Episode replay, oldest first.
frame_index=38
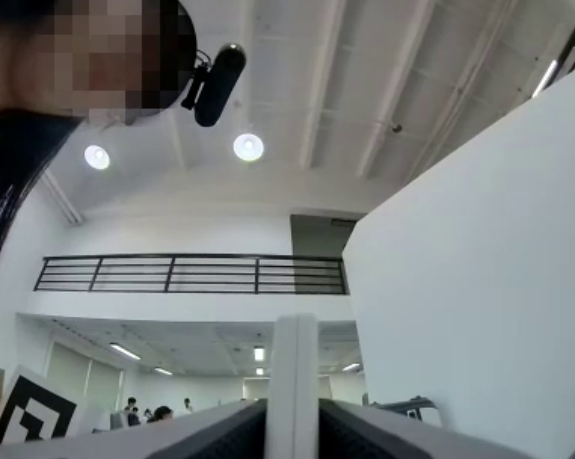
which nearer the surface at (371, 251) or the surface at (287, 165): The surface at (371, 251).
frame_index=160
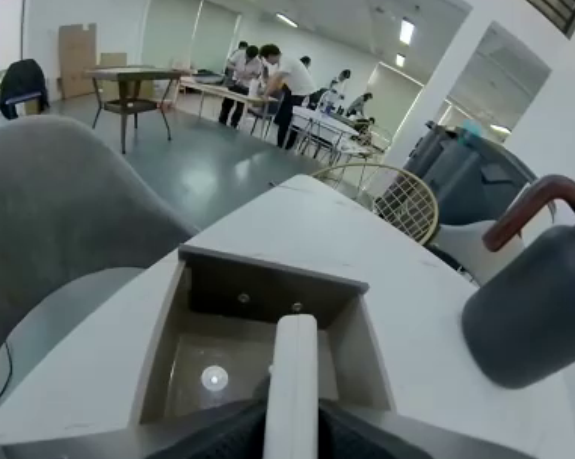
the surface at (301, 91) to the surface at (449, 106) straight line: 3.72 m.
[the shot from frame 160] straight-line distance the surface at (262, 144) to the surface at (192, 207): 1.72 m.
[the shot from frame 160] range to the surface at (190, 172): 1.84 m.
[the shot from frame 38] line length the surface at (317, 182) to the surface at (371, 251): 2.54 m.
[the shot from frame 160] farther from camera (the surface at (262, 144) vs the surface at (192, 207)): The surface at (262, 144).
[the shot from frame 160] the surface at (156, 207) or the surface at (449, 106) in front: The surface at (156, 207).
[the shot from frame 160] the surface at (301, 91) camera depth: 2.80 m.
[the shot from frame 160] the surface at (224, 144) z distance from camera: 2.55 m.
